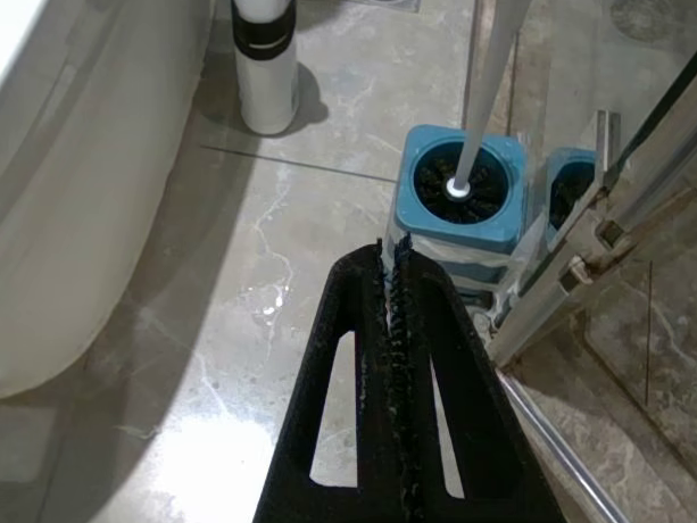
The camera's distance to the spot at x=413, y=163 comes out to 0.614 meters.
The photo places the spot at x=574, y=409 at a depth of 0.673 meters.
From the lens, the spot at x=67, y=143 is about 0.497 meters away.
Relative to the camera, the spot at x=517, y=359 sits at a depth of 0.677 meters.
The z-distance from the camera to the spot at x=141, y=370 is 0.707 meters.
